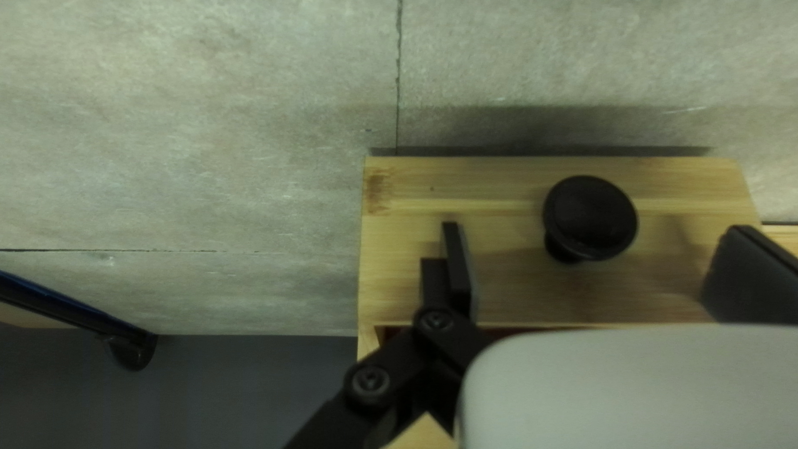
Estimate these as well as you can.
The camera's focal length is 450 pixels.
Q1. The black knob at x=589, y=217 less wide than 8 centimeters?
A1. yes

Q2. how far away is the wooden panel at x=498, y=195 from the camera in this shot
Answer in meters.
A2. 0.174 meters

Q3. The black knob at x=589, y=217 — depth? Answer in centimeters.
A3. 15.8 centimeters

